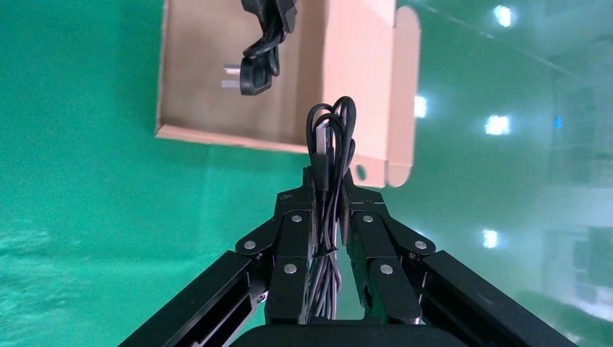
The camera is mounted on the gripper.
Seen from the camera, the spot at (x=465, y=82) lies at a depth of 58.9 centimeters.
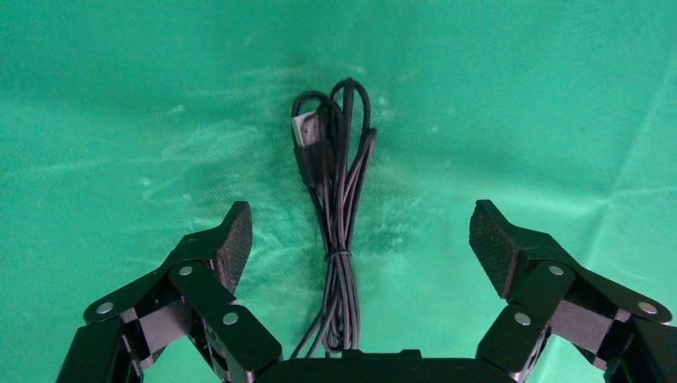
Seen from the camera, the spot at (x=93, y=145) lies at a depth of 13.9 centimeters.
